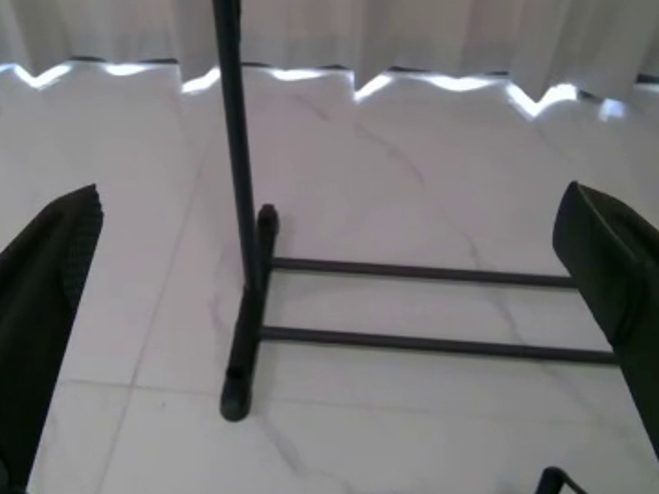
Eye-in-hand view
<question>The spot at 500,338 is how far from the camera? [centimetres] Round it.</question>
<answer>Roughly 93 cm.</answer>
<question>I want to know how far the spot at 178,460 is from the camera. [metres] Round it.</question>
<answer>Roughly 0.77 m.</answer>
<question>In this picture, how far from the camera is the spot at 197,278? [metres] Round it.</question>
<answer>Roughly 0.98 m.</answer>
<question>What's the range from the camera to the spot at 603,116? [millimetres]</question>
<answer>Roughly 1359 mm.</answer>
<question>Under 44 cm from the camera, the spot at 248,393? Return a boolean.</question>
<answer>False</answer>
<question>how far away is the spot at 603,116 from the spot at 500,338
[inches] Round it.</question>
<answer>Roughly 28 in.</answer>
